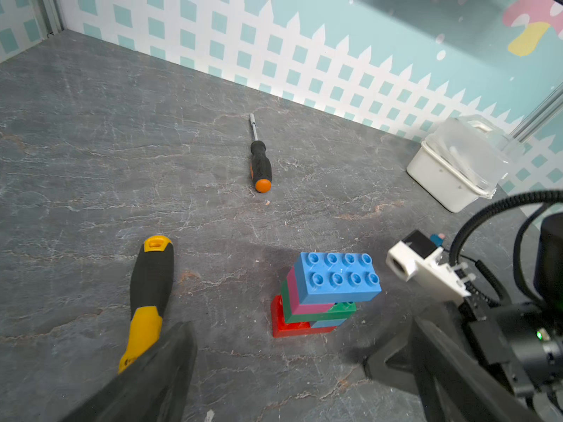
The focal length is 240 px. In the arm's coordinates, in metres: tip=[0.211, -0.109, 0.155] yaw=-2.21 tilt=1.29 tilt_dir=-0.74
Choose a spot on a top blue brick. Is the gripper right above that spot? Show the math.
Top blue brick: at (335, 277)
Going straight down, the gripper lands at: (239, 402)
Offset right in the picture ≈ 0.048 m
Offset up in the picture ≈ 0.062 m
Picture right, in the arm's axes = (cos(yaw), sin(yaw)) = (cos(-2.21), sin(-2.21)) = (-0.597, -0.803)
Picture up, in the arm's axes = (-sin(yaw), cos(yaw)) = (0.803, -0.597)
Move = offset right · picture right + offset up · picture up = 0.048 · (-0.597, -0.803) + 0.062 · (0.803, -0.597) = (0.021, -0.076) m
New position = tip + move = (0.211, -0.109) + (0.021, -0.076) = (0.232, -0.185) m
Distance to move = √(0.021² + (-0.076)²) = 0.079 m
Lined up (within 0.02 m)? 0.079 ≥ 0.02, so no
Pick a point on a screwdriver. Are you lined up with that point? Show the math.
Screwdriver: at (260, 164)
Going straight down, the gripper lands at: (239, 402)
Offset right in the picture ≈ -0.019 m, ignoring height (the point only appears right of the landing spot because of the viewpoint)
Offset up in the picture ≈ 0.249 m
Picture right, in the arm's axes = (cos(yaw), sin(yaw)) = (cos(-2.21), sin(-2.21)) = (-0.597, -0.803)
Picture up, in the arm's axes = (-sin(yaw), cos(yaw)) = (0.803, -0.597)
Move = offset right · picture right + offset up · picture up = -0.019 · (-0.597, -0.803) + 0.249 · (0.803, -0.597) = (0.211, -0.133) m
New position = tip + move = (0.211, -0.109) + (0.211, -0.133) = (0.422, -0.242) m
Distance to move = √(0.211² + (-0.133)²) = 0.249 m
Lined up (within 0.02 m)? 0.249 ≥ 0.02, so no
